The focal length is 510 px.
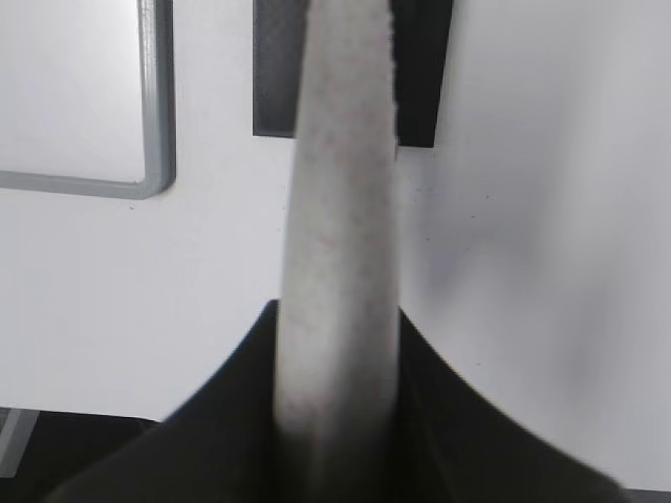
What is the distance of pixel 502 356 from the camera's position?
262 millimetres

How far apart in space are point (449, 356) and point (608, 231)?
0.314ft

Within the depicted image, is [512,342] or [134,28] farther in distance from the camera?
[512,342]

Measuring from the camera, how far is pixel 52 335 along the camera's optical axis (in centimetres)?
26.0

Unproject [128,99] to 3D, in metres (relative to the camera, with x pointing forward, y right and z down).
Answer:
(0.209, -0.085, -0.054)

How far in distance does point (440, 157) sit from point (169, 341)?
0.527 feet

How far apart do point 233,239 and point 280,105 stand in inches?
2.62

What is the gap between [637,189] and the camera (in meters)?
0.227

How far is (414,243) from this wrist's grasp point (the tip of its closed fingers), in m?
0.125

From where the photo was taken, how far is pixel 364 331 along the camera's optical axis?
7.7 cm

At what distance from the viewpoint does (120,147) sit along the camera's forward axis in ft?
0.713

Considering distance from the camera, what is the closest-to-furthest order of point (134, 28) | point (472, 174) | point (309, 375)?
1. point (309, 375)
2. point (134, 28)
3. point (472, 174)

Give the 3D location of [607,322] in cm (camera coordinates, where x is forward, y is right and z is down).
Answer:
(25.3, 13.2, 4.4)

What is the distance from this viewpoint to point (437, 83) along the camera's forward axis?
20.7 centimetres

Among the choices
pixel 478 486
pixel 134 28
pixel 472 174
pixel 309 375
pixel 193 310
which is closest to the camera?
pixel 478 486

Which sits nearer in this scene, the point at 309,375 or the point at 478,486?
the point at 478,486

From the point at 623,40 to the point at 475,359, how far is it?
0.518 feet

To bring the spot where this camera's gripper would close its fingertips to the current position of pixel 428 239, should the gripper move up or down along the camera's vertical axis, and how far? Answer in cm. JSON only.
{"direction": "up", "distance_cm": 2.2}

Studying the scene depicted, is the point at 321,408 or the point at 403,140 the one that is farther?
the point at 403,140

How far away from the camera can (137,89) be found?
20.8 cm

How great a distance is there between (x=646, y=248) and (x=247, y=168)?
7.28 inches

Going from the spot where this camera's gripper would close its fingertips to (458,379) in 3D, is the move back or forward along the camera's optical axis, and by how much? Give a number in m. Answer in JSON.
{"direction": "back", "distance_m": 0.037}

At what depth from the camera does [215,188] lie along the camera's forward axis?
229mm

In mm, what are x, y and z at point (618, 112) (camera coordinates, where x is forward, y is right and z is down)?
(215, 116, -49)

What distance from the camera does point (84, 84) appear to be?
207 millimetres

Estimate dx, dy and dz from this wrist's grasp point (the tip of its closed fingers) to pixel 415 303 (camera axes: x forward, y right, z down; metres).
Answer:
(0.129, 0.039, 0.009)

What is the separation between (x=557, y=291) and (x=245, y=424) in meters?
0.211
